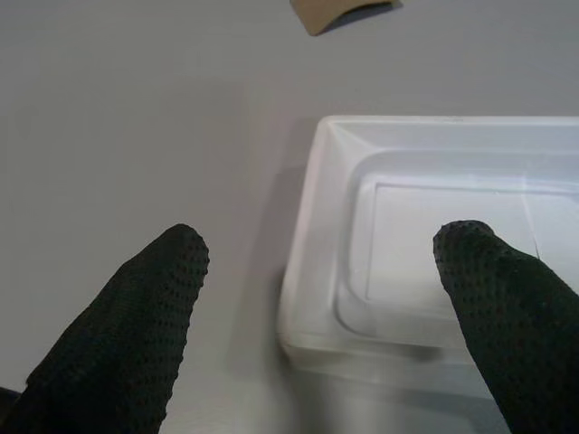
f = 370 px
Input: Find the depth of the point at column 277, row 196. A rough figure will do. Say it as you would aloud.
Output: eighteen centimetres
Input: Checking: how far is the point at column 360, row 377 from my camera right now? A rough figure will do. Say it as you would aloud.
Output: fourteen centimetres
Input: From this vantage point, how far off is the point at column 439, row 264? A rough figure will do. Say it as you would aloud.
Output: ten centimetres
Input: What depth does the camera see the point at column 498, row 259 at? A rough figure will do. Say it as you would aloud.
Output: eight centimetres
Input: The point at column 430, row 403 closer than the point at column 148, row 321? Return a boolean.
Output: false
